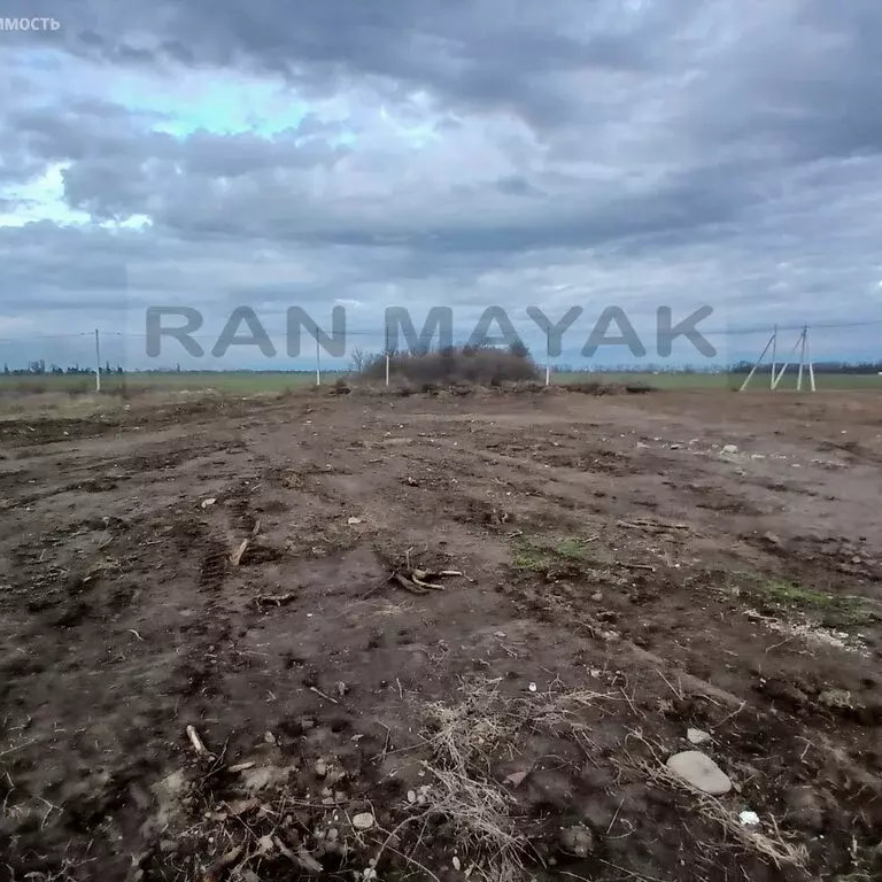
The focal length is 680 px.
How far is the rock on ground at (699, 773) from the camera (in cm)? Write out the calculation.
Opposite edges: (672, 754), (728, 792)
True size ≈ 22.5 cm
Size in pixels = sqrt((728 - 672)^2 + (792 - 754)^2) = 68 px
Depth = focal length * true size / size in pixels = 680 * 22.5 / 68 = 225.0 cm
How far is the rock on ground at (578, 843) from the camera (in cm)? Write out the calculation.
Opposite edges: (579, 823), (579, 858)
True size ≈ 10.3 cm
Size in pixels = 858 - 823 = 35 px
Depth = focal length * true size / size in pixels = 680 * 10.3 / 35 = 200.1 cm
